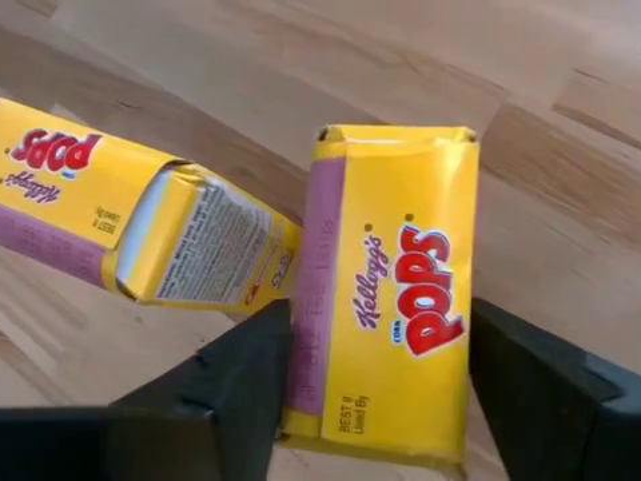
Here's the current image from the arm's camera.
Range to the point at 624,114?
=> 19.9 centimeters
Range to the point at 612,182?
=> 19.5 centimeters
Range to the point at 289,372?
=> 9.4 centimeters
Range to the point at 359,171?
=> 9.2 centimeters
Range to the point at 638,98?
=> 19.8 centimeters
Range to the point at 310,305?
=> 9.3 centimeters
